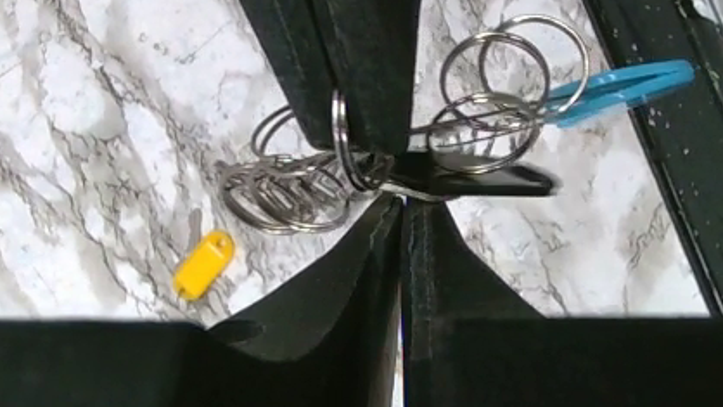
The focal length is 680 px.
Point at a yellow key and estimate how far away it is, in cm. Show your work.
Location: (211, 257)
Endpoints: (178, 293), (228, 236)
Size in pixels = √((228 - 178)² + (293 - 236)²) = 76 px
Actual size ≈ 4.8 cm
Distance = focal length × actual size / size in pixels = 680 × 4.8 / 76 = 42.9 cm
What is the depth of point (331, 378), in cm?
6.3
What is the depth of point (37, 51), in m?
0.458
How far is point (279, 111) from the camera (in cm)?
42.2
